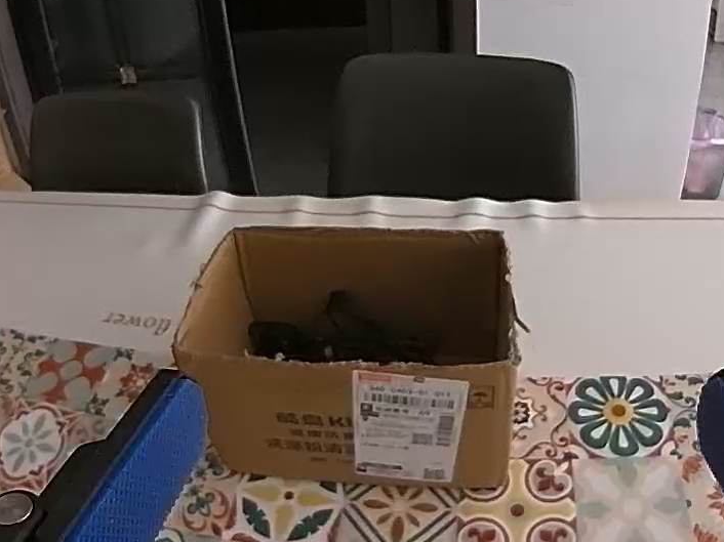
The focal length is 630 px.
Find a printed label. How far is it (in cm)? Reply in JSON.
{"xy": [404, 433], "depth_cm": 42.6}
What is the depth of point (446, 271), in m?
0.527
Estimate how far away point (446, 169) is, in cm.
97.6
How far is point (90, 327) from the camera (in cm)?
62.3
